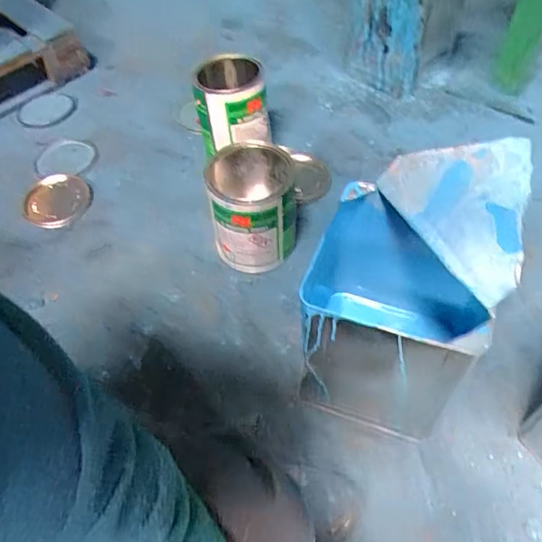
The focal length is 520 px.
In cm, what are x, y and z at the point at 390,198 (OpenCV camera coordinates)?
(17.1, -10.3, 74.0)

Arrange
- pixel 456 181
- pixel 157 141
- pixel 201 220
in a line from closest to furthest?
pixel 456 181
pixel 201 220
pixel 157 141

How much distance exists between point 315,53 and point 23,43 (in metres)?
0.77

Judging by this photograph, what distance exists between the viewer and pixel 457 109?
135.7cm

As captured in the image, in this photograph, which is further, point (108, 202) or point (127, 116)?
point (127, 116)

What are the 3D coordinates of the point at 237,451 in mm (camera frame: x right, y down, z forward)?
(-55, 298, 855)

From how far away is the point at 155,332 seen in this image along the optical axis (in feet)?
3.16

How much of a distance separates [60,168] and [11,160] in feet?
0.38

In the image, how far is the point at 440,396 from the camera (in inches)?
32.25

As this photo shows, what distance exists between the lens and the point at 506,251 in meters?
0.60

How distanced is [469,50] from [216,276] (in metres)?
0.88

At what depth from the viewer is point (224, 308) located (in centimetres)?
96.8

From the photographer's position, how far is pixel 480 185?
2.104 feet

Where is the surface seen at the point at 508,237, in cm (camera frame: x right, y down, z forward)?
(27.4, -3.8, 59.6)

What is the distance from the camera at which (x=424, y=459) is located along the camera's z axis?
0.82 metres

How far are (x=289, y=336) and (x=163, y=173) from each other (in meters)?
0.50

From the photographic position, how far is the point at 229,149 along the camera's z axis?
93.7 cm

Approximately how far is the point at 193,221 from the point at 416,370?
560mm

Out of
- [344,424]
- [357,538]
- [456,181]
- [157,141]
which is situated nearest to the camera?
[456,181]

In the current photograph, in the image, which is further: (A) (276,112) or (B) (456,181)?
(A) (276,112)

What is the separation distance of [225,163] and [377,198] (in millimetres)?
344

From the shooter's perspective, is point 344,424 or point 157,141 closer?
point 344,424

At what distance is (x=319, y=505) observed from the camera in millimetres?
799
